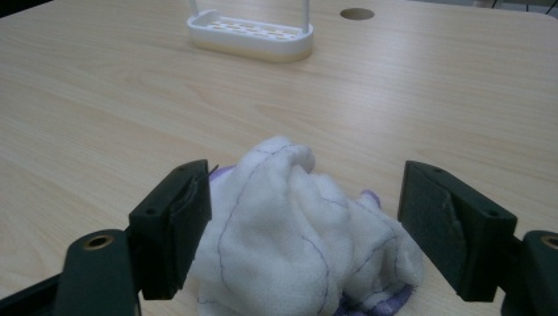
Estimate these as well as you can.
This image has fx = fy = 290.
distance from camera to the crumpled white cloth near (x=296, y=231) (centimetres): 11.9
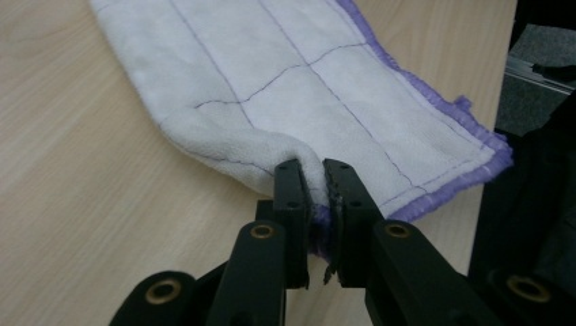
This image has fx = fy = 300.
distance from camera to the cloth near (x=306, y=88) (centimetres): 14.9
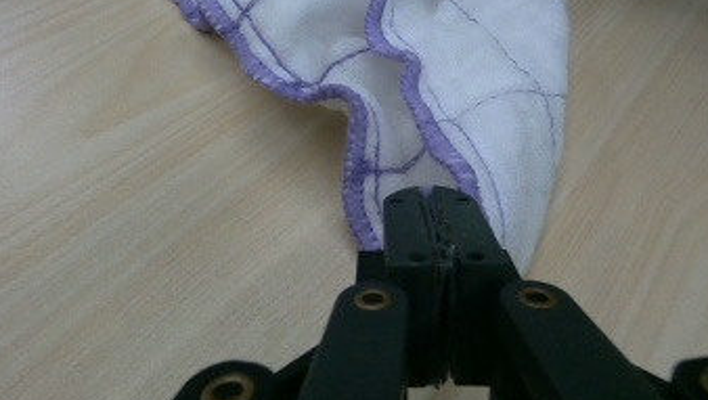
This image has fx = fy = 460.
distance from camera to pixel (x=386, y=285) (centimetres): 7.5
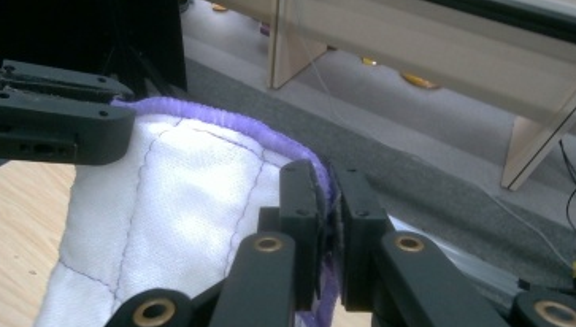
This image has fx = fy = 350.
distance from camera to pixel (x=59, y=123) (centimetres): 10.9
